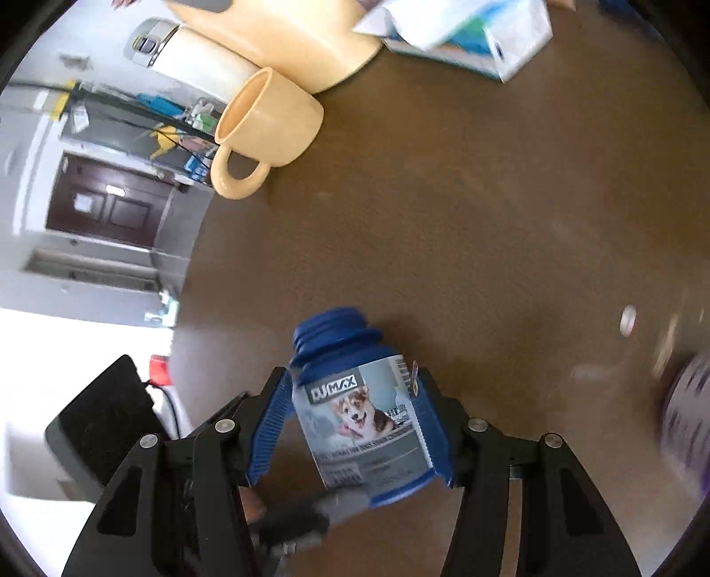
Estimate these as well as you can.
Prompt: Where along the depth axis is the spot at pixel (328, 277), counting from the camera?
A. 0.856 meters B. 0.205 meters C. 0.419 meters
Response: B

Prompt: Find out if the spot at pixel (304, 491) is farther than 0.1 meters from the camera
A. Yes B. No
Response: A

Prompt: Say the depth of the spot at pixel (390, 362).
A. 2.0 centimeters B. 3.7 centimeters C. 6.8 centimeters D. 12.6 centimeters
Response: D

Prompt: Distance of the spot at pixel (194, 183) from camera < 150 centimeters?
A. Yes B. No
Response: B

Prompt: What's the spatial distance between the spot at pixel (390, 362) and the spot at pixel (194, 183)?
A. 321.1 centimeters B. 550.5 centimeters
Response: A

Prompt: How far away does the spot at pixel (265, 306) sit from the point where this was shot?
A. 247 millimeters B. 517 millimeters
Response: A

